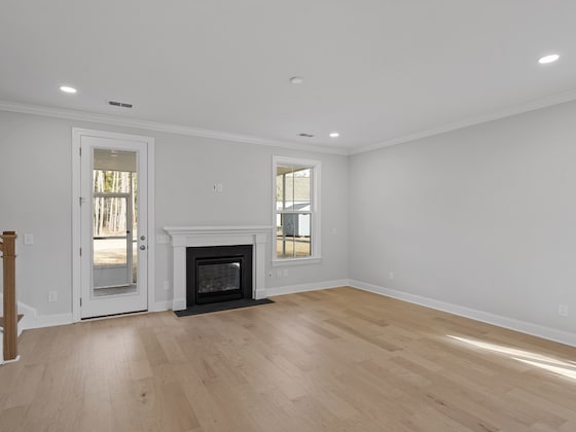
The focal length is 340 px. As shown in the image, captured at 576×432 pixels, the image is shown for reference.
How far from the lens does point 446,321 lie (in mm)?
4330

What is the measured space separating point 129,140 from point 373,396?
4.24 m

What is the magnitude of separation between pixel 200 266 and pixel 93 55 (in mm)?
3127

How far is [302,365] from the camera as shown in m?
3.05

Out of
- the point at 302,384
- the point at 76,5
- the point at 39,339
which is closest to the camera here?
the point at 76,5

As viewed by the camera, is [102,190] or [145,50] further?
[102,190]

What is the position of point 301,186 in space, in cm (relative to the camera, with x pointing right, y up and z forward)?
(26, 54, 624)

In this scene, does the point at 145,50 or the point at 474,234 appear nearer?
the point at 145,50

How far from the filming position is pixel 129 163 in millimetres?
4732

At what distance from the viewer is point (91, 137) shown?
441cm

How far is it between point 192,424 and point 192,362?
98 centimetres

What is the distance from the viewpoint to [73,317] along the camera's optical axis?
14.1 ft

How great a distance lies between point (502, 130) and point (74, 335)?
5560 mm

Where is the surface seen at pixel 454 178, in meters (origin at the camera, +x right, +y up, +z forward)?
(2.34, 0.53, 4.71)

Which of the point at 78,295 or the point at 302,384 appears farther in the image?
the point at 78,295

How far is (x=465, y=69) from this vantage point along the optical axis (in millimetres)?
2991

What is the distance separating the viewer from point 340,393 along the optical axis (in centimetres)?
255

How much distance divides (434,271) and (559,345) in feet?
5.63

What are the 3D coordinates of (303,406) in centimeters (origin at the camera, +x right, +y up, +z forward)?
(11, -134, 237)

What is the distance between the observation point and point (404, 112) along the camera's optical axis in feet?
13.9

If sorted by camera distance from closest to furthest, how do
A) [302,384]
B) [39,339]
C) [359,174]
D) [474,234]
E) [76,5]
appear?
[76,5]
[302,384]
[39,339]
[474,234]
[359,174]

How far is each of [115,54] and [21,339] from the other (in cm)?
315

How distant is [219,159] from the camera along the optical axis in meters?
5.30
